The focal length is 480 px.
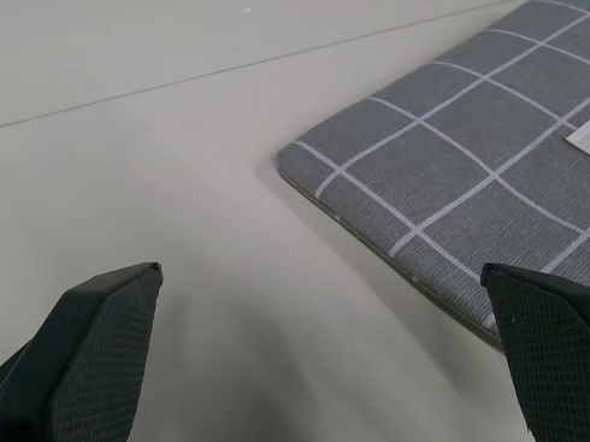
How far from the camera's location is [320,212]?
17.0 centimetres

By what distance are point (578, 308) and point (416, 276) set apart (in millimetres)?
74

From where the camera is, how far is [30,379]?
2.30 inches

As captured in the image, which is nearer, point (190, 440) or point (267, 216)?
point (190, 440)

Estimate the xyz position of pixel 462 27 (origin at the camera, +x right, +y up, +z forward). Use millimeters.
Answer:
(94, 109, 272)

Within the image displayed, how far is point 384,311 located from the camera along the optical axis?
0.14 m

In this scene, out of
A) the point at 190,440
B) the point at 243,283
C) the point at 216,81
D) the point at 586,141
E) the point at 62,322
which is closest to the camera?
the point at 62,322

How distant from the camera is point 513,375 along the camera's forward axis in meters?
0.09

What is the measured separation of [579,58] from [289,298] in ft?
0.60

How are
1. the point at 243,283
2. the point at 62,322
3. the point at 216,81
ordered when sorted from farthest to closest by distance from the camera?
the point at 216,81
the point at 243,283
the point at 62,322

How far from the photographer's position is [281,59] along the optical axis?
0.24 metres

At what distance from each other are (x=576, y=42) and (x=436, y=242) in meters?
0.15

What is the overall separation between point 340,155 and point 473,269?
0.206 ft

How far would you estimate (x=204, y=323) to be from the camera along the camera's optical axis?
135 millimetres

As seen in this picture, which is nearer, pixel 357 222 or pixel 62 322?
pixel 62 322

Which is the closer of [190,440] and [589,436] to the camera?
[589,436]

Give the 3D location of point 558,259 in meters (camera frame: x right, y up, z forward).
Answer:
(0.081, -0.012, 0.148)

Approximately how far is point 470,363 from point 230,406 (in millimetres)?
67

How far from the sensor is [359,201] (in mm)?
164

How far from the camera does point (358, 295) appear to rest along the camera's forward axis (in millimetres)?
147

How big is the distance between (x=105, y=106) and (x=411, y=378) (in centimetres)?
16.3

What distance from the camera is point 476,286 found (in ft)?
0.46

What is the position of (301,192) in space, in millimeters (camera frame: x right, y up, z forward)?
(2, 10, 175)
